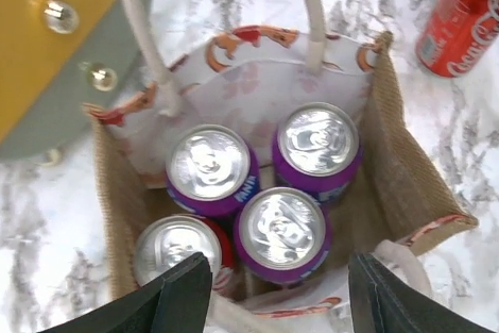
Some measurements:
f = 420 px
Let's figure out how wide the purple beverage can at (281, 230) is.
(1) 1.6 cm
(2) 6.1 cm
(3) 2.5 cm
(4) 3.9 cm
(2) 6.1 cm
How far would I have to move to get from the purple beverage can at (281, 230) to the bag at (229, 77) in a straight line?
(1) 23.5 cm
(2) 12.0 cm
(2) 12.0 cm
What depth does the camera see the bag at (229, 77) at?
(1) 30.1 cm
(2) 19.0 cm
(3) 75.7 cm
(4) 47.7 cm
(1) 30.1 cm
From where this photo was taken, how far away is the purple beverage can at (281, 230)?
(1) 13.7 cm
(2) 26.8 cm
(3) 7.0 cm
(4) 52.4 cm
(2) 26.8 cm
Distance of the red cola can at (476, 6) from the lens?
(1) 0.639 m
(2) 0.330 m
(2) 0.330 m
